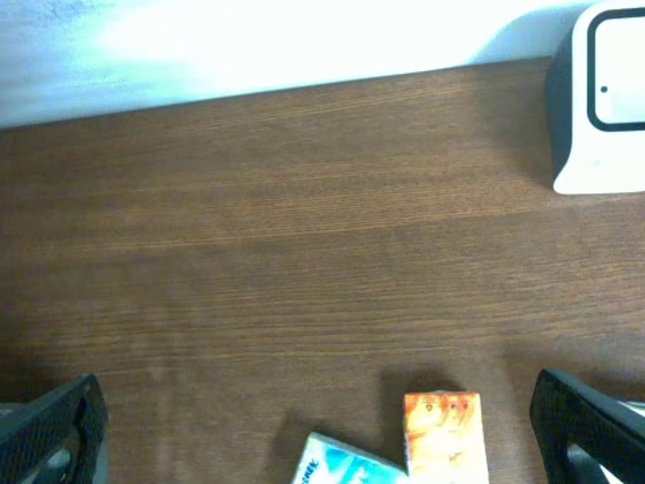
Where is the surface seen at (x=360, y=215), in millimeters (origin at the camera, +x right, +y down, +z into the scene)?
(34, -23, 385)

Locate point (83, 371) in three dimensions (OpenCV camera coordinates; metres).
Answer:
(-0.206, 0.112, 0.373)

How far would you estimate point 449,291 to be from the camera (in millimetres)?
359

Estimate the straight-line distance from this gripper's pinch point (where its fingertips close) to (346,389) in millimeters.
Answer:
265

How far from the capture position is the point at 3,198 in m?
0.431

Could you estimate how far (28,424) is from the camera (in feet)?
0.241

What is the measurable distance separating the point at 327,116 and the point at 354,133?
0.032 m

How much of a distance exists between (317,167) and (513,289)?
0.651ft

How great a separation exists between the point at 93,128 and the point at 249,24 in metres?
0.206

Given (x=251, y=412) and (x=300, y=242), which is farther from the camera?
(x=300, y=242)

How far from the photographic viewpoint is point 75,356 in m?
0.378

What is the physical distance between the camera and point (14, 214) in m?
0.425

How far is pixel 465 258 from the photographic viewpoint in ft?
1.194

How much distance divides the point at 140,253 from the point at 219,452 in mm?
186

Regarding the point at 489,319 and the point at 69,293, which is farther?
the point at 69,293

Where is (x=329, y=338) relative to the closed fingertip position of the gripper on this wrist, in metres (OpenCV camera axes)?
(0.007, 0.045, 0.263)

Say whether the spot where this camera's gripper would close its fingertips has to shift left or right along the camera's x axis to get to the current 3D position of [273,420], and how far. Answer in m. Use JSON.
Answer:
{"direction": "left", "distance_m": 0.038}

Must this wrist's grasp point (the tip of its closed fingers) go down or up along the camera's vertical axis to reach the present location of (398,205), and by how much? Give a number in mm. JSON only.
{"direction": "up", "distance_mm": 66}

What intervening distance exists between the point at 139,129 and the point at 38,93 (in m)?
0.097

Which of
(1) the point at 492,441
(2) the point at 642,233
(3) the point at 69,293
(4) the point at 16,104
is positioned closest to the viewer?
(1) the point at 492,441

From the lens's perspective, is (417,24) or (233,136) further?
(233,136)

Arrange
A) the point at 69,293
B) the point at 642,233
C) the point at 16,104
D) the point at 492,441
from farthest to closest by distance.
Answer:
the point at 16,104, the point at 69,293, the point at 642,233, the point at 492,441

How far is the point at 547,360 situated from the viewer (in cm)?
33.6

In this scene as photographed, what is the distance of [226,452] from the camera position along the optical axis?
0.343 m

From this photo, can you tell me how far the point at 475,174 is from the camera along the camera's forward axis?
0.384 m

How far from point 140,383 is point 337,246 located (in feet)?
0.667

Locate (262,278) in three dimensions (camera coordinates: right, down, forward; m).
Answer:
(-0.052, 0.032, 0.379)
